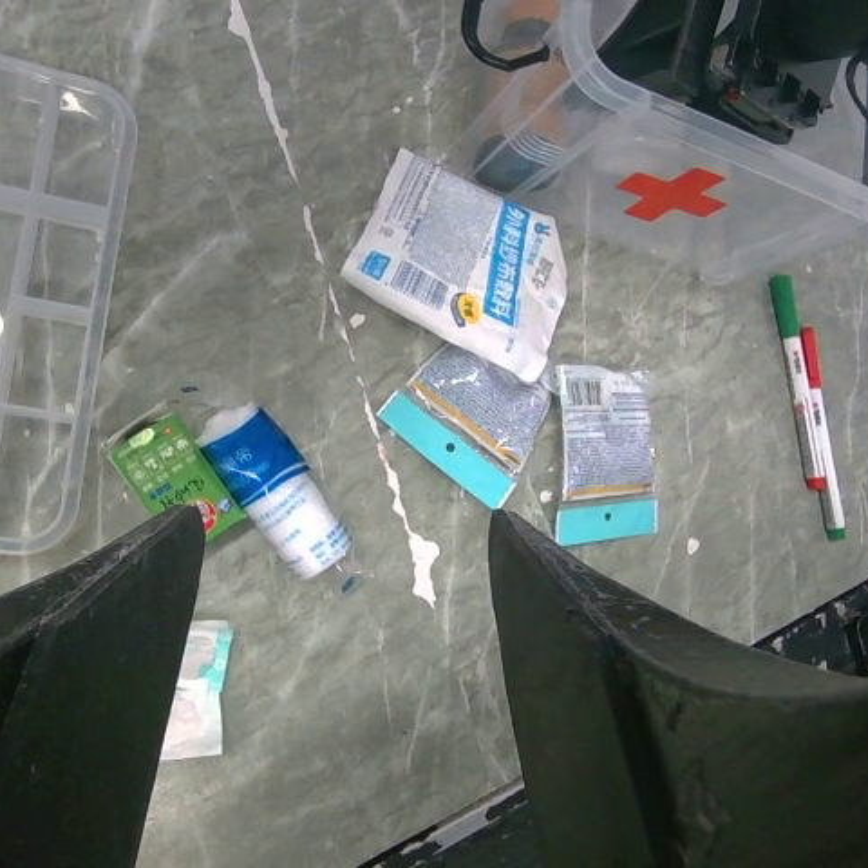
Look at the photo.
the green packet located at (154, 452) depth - 30 centimetres
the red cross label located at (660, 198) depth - 37 centimetres
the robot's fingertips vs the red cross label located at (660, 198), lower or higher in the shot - lower
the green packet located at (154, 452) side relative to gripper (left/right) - left
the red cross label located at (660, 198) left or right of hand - right
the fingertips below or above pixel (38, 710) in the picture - above
